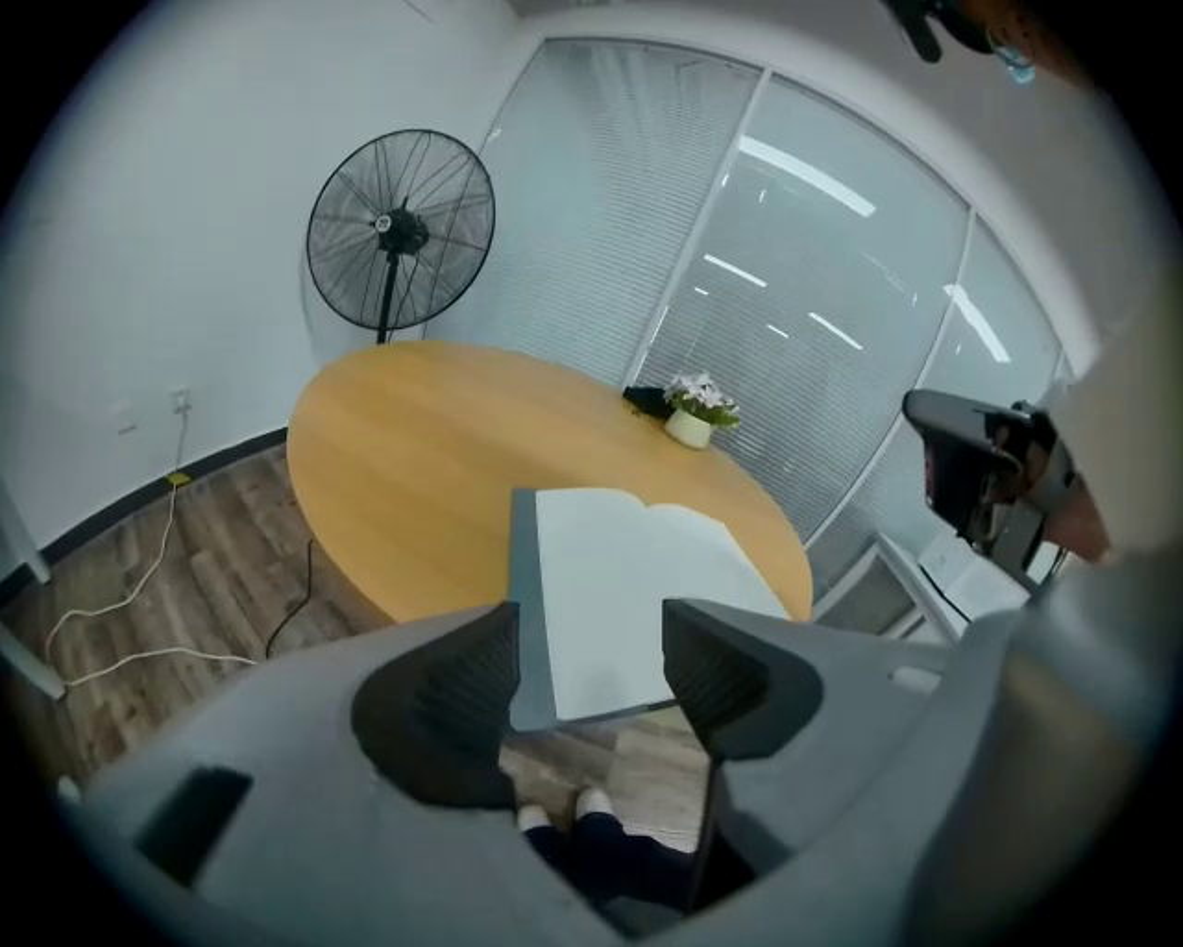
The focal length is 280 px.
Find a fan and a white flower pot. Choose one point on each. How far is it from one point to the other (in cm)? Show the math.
Fan: pixel (383, 252), depth: about 73.0 cm
White flower pot: pixel (684, 426), depth: about 68.3 cm
Difference in the image plane: about 122.1 cm
Depth difference = 73.0 - 68.3 = 4.7 cm
Distance = sqrt(difference in the image plane^2 + depth difference^2) = sqrt(122.1^2 + 4.7^2) = 122.2 cm
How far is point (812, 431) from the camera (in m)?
0.96
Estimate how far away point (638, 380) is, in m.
1.08
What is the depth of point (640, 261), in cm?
90.2
